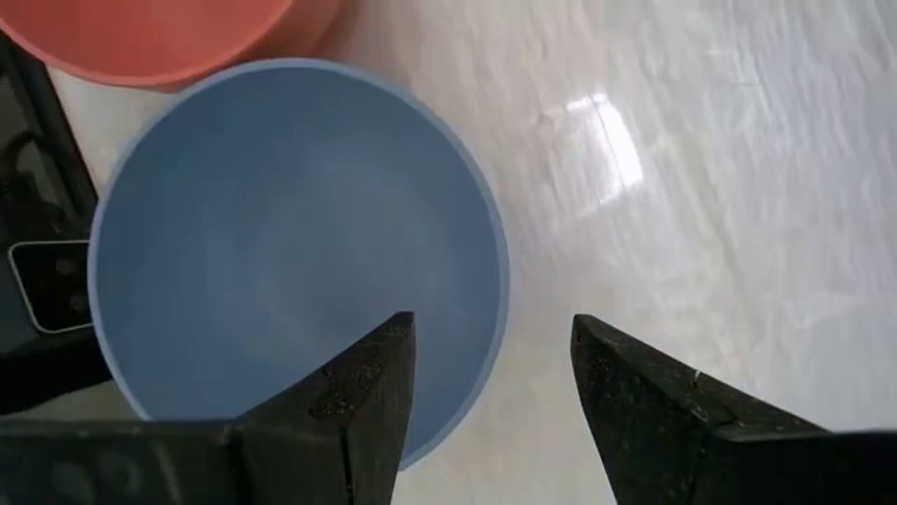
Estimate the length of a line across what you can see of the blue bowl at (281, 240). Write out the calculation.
Physical span ≈ 14.4 cm
Edges: (97, 212), (508, 294)
Span in pixels = sqrt((508 - 97)^2 + (294 - 212)^2) = 419 px
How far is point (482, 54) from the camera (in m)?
0.212
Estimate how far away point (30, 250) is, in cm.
19.3
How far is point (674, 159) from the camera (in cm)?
20.4
